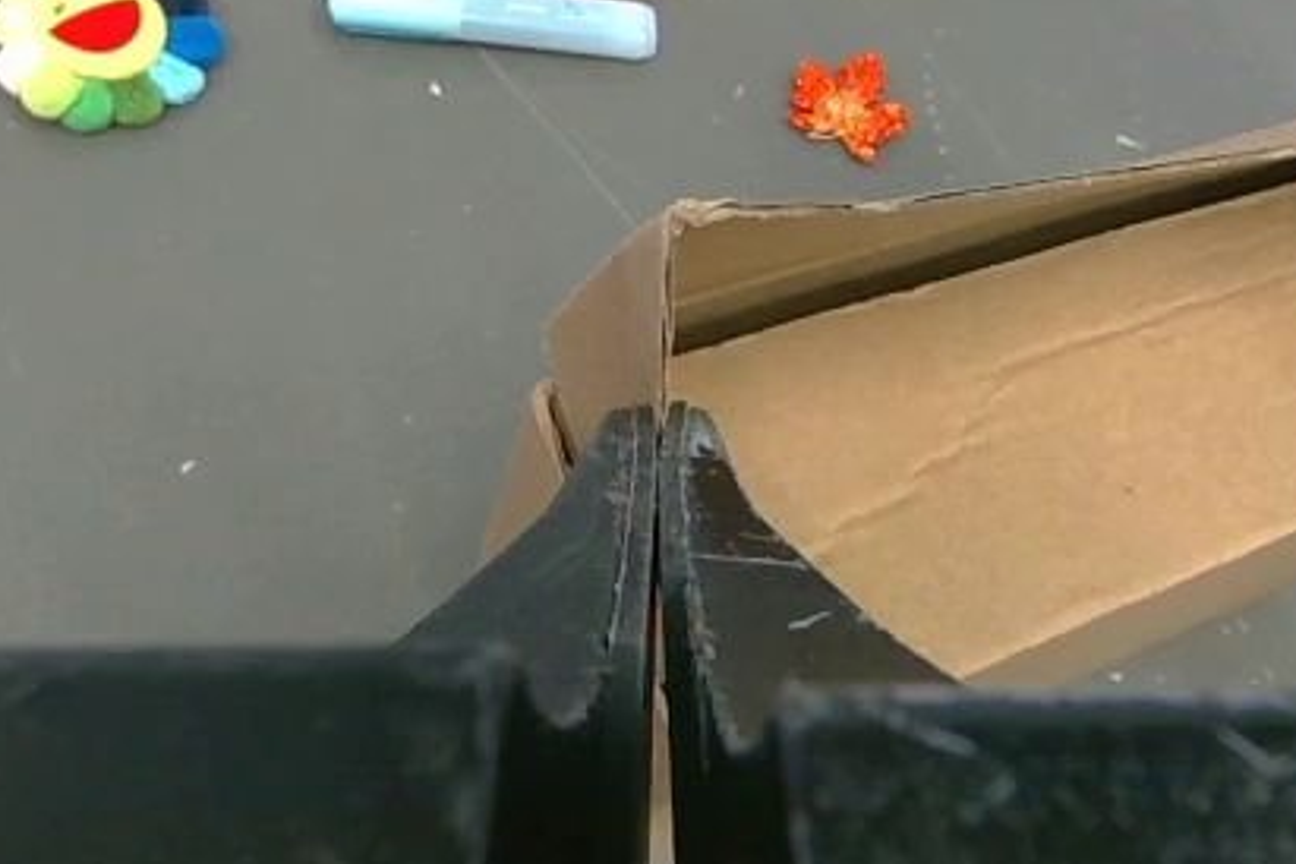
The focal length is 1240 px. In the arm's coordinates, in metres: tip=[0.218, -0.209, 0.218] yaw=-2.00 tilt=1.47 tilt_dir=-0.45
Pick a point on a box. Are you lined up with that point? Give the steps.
Box: at (1073, 414)
Spot straight below the gripper: (660, 441)
Error right in the image ≈ 0.073 m
Error up in the image ≈ 0.026 m
Image right, in the arm's axes = (cos(yaw), sin(yaw)) = (cos(-2.00), sin(-2.00)) = (-0.416, -0.909)
Image up, in the arm's axes = (-sin(yaw), cos(yaw)) = (0.909, -0.416)
Move = error right · image right + error up · image up = 0.073 · (-0.416, -0.909) + 0.026 · (0.909, -0.416) = (-0.007, -0.077) m
Goal = tip + move = (0.218, -0.209) + (-0.007, -0.077) = (0.211, -0.286) m
Length of the move = √((-0.007)² + (-0.077)²) = 0.077 m
Lined up (within 0.02 m)? 0.077 ≥ 0.02, so no
